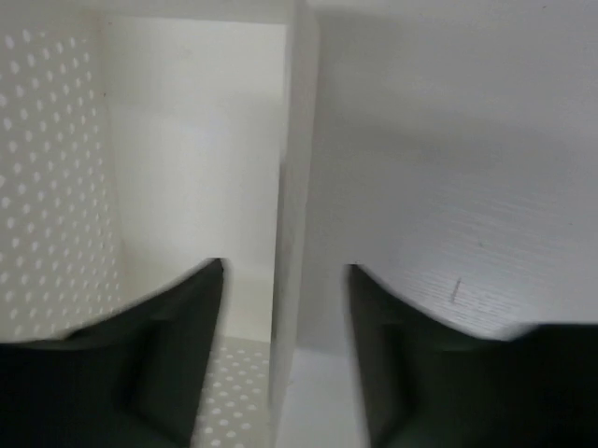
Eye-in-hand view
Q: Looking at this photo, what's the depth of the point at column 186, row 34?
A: Along the camera's viewing axis, the point at column 186, row 34 is 191 mm out.
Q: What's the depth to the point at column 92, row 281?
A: Looking through the camera, the point at column 92, row 281 is about 218 mm away.
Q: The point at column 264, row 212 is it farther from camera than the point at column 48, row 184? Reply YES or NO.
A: YES
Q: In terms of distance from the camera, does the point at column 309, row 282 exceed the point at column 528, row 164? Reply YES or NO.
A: YES
